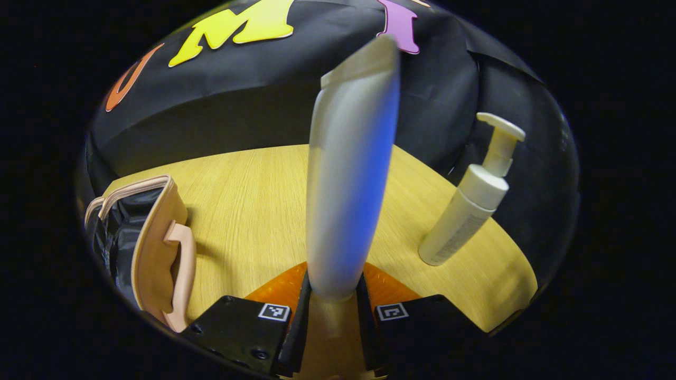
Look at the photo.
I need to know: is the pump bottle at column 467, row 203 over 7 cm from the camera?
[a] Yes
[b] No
a
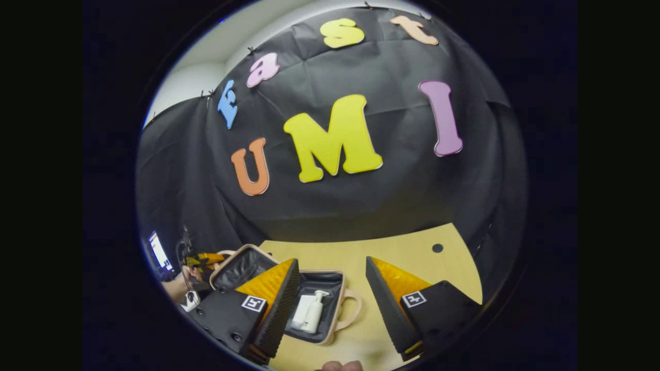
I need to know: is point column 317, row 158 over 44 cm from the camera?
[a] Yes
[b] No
a
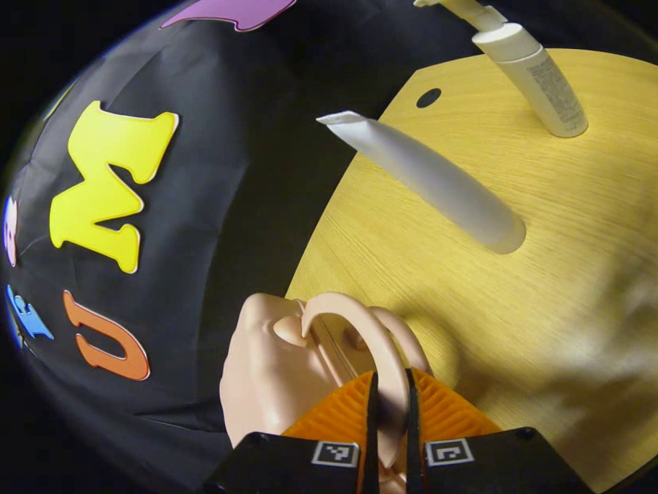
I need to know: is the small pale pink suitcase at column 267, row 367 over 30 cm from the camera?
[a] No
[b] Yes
a
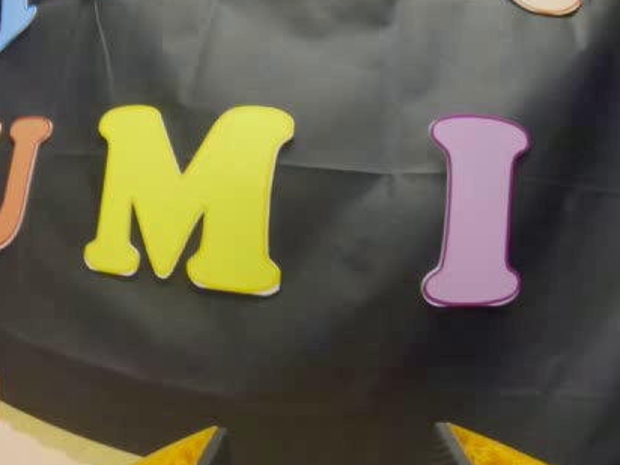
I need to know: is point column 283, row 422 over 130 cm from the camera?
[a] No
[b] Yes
a
